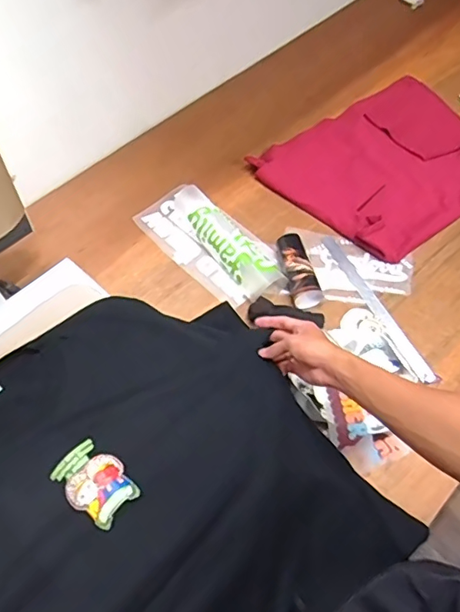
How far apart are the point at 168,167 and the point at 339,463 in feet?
2.225

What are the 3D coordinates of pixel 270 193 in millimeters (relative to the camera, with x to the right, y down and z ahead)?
(83, -228, 1048)

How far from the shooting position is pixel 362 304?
0.912m

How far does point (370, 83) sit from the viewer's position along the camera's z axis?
4.004 feet

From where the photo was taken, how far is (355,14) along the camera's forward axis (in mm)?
1252

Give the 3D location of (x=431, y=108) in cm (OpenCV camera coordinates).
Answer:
(46.0, -45.0, 116.7)

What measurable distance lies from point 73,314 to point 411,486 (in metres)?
0.569

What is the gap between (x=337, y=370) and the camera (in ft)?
2.087

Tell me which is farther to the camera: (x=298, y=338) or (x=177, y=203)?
(x=177, y=203)

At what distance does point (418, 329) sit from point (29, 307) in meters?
0.648

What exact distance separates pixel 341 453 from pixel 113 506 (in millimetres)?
335

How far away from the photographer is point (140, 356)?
2.507 feet

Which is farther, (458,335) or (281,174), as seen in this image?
(281,174)

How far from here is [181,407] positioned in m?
0.743

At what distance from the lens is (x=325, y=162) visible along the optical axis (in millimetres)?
1086

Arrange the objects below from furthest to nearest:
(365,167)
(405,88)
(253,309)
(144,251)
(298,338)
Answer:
(405,88) > (365,167) > (144,251) > (253,309) > (298,338)

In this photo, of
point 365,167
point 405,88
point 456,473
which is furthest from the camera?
point 405,88

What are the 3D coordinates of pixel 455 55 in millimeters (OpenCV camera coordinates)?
(542, -601, 1230)

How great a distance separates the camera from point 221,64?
1.105 metres

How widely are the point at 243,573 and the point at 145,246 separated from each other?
0.583 meters

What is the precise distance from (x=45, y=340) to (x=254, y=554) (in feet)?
1.385

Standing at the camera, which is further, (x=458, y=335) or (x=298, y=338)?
(x=458, y=335)

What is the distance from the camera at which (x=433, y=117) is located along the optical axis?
1153mm
